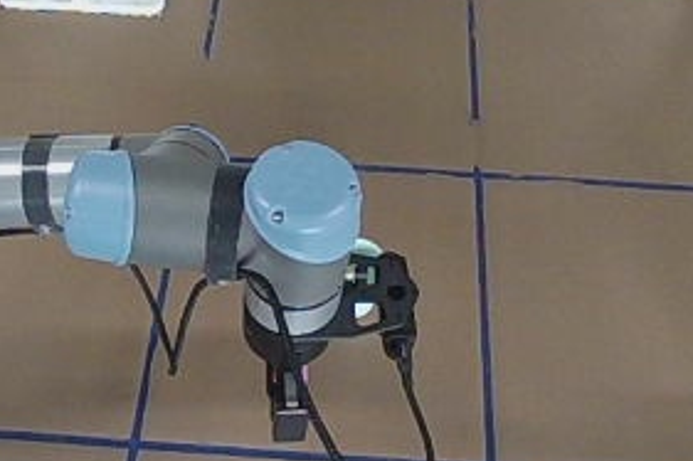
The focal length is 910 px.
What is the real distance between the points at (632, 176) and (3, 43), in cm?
93.6
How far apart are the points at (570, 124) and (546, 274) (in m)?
0.257
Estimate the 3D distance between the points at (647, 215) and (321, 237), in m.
0.771
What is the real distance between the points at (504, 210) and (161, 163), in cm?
69.4
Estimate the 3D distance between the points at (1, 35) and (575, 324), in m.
0.931
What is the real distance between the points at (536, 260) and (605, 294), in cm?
9.3
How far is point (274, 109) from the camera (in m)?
1.304
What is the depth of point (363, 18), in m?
1.414
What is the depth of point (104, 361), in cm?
108.2
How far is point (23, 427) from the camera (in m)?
1.033
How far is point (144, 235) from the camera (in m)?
0.590
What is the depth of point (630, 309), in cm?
112.3
